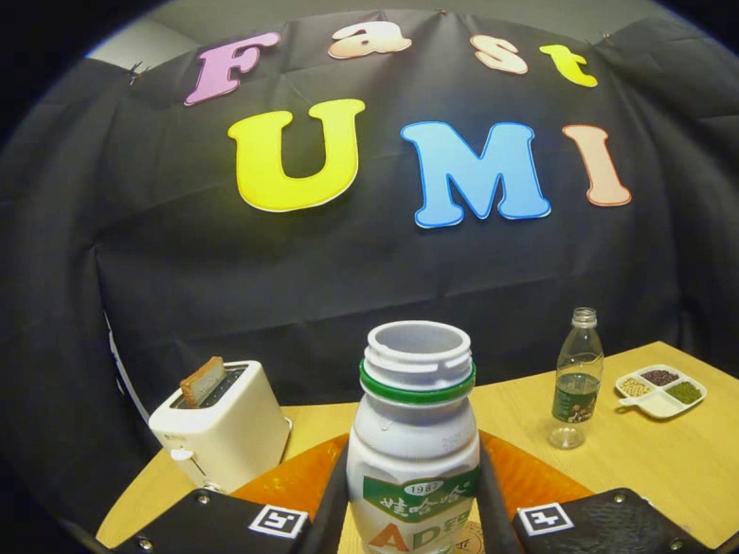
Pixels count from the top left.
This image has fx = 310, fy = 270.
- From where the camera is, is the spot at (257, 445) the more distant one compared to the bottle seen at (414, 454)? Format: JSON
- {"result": true}
